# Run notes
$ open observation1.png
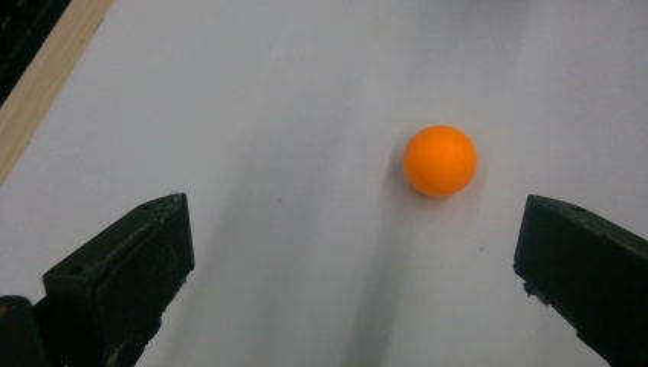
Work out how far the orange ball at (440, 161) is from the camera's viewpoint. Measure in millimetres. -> 173
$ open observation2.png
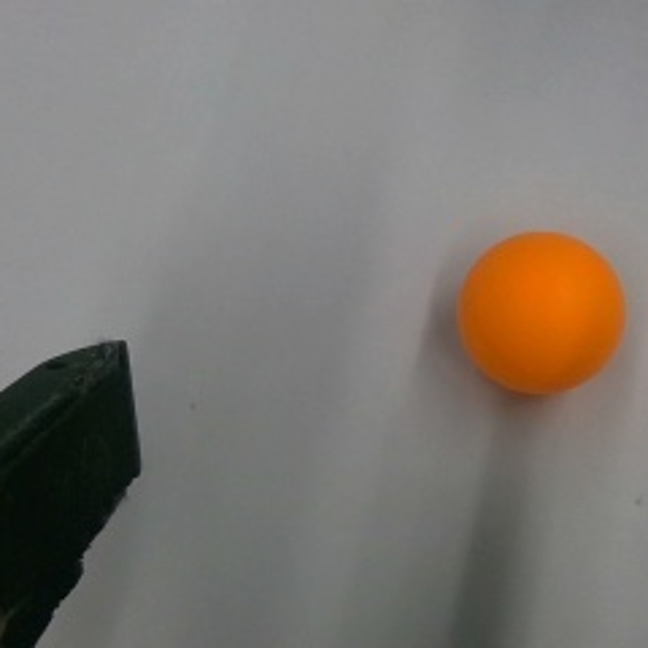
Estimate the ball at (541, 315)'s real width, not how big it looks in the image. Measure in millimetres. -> 38
